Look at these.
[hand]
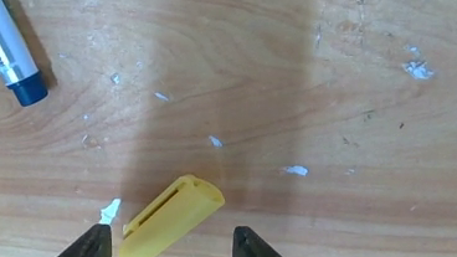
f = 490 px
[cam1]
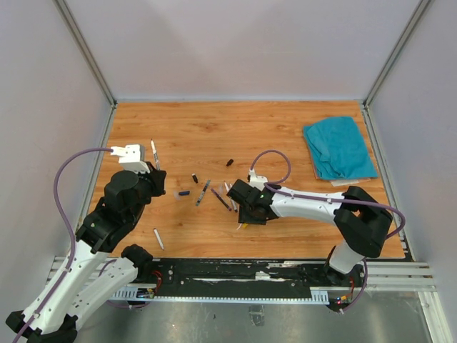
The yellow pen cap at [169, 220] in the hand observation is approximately 0.6 inches in width.
